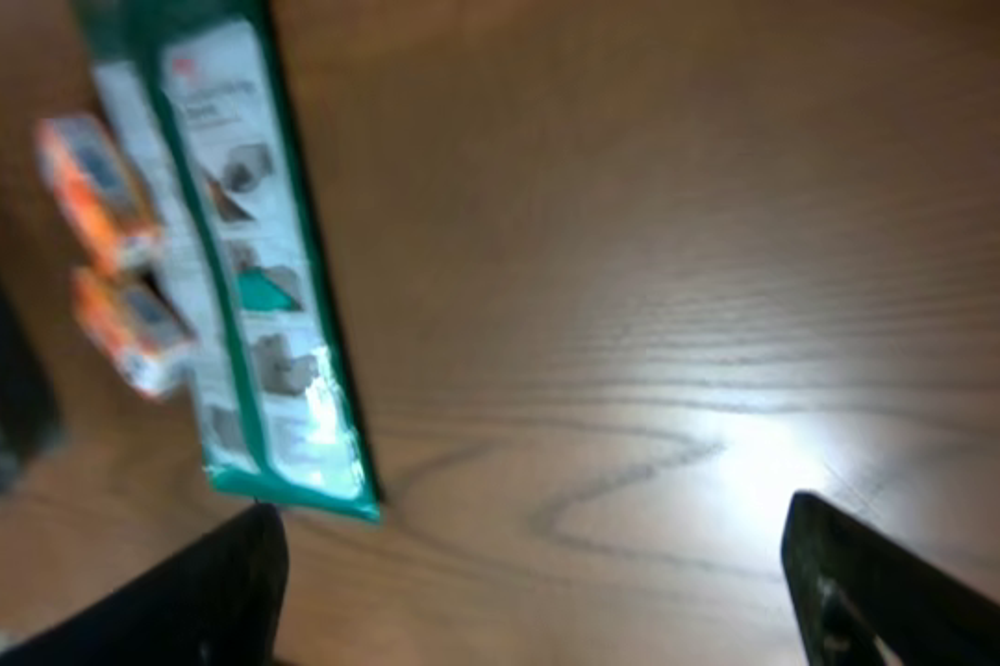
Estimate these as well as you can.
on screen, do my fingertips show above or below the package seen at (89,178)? In the picture, the fingertips are below the package seen at (89,178).
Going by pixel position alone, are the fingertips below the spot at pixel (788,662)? No.
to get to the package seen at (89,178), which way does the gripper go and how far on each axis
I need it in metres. 0.229 m left, 0.014 m up and 0.244 m forward, gripper frame.
